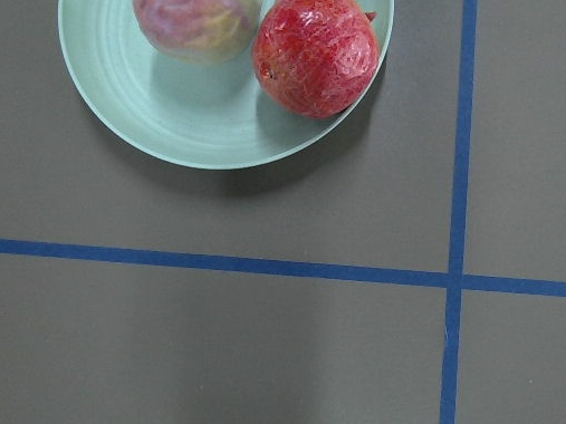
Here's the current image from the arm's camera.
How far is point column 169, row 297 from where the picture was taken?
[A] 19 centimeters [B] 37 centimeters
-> [B]
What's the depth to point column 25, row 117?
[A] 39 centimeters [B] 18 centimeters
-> [A]
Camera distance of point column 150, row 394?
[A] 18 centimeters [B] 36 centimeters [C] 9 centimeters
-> [B]
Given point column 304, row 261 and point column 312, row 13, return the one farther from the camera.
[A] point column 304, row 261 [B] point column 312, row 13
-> [A]
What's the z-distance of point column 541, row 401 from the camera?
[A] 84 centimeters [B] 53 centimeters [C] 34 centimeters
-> [C]
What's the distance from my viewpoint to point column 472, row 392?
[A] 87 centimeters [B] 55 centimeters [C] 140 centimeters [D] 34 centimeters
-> [D]
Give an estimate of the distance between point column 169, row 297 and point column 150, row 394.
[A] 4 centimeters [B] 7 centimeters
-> [B]
